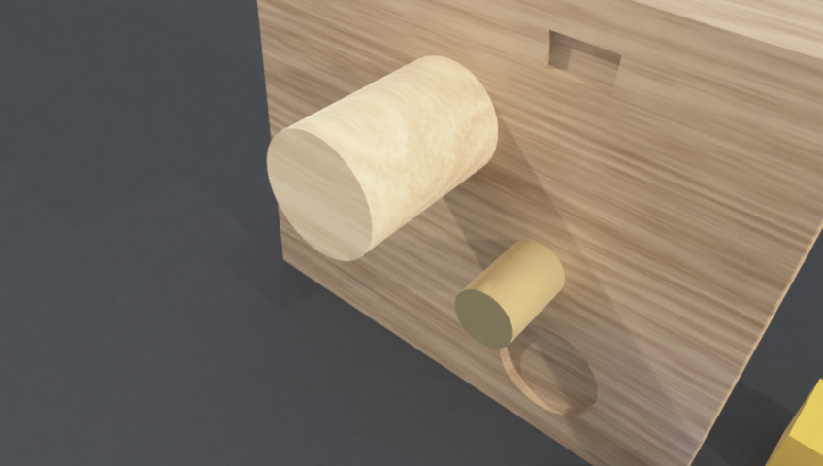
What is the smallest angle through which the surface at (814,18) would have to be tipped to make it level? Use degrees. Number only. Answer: 0
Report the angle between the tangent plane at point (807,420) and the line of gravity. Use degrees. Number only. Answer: 90
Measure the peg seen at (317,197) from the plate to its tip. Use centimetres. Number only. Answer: 6
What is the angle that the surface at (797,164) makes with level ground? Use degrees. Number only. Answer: 90
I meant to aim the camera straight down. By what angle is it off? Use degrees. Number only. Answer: 50
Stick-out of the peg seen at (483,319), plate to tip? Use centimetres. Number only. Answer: 3
